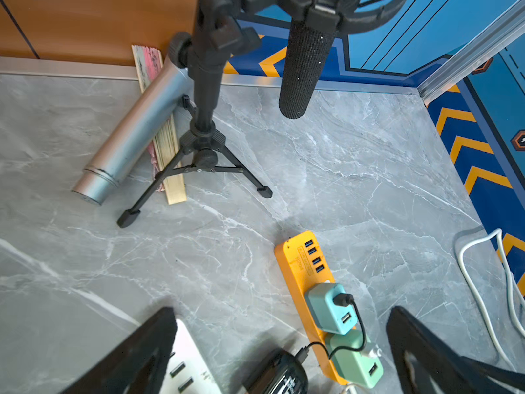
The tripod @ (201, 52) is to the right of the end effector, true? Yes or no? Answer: no
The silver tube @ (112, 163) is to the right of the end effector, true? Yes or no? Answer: no
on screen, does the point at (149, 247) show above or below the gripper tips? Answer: above
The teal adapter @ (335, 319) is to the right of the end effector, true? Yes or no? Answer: yes
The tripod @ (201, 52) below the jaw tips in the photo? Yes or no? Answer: no
